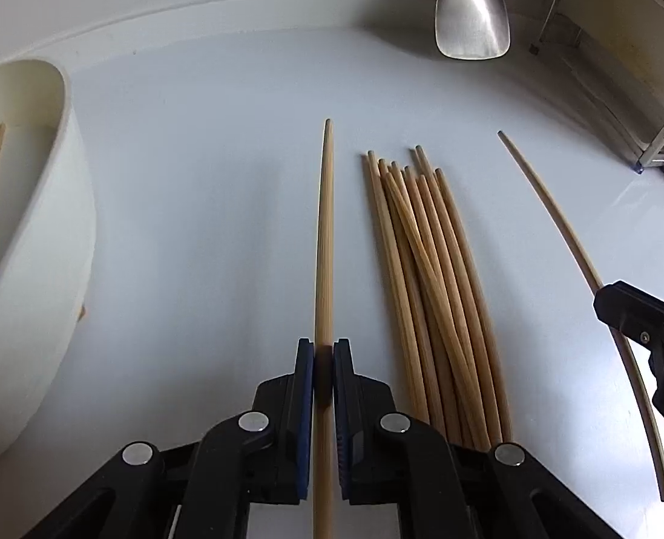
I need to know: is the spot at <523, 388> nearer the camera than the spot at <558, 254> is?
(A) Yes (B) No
A
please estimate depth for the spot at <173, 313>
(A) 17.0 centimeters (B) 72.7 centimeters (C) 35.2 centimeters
A
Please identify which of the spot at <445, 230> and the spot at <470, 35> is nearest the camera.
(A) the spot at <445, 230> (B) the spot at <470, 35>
A
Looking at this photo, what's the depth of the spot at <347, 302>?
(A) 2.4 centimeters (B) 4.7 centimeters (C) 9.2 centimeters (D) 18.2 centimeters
D
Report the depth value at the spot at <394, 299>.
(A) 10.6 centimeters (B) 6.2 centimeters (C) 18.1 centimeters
C
